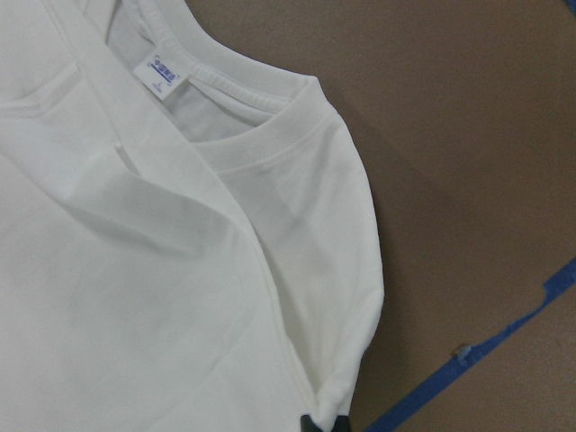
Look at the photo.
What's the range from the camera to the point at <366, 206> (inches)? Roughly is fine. 9 inches
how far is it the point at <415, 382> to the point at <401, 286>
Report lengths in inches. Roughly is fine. 2 inches
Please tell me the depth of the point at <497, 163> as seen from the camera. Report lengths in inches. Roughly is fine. 9 inches
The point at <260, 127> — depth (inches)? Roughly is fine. 10 inches
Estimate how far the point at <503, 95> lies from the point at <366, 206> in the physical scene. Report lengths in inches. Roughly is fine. 4 inches
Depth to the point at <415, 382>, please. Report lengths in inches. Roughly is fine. 9 inches
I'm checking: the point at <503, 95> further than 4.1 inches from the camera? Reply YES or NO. YES
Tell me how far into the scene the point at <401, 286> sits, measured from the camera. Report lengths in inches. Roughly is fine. 9 inches
